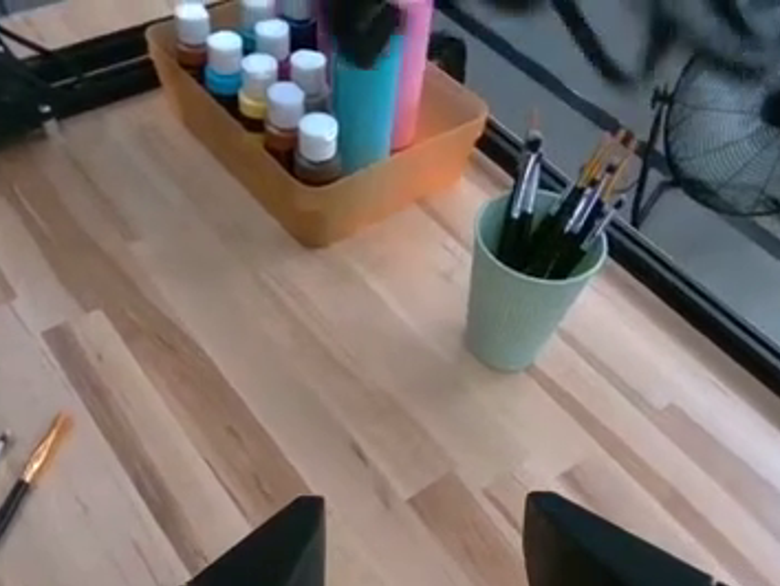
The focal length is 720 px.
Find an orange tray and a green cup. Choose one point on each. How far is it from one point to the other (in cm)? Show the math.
Orange tray: pixel (322, 212), depth ≈ 52.9 cm
Green cup: pixel (518, 305), depth ≈ 44.0 cm
Gap in the image plane ≈ 15.0 cm
Depth gap = 52.9 - 44.0 = 8.9 cm
Straight-line distance = sqrt(gap in the image plane^2 + depth gap^2) = sqrt(15.0^2 + 8.9^2) = 17.4 cm
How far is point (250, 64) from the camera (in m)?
0.526
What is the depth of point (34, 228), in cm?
55.7
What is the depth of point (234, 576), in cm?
7.6
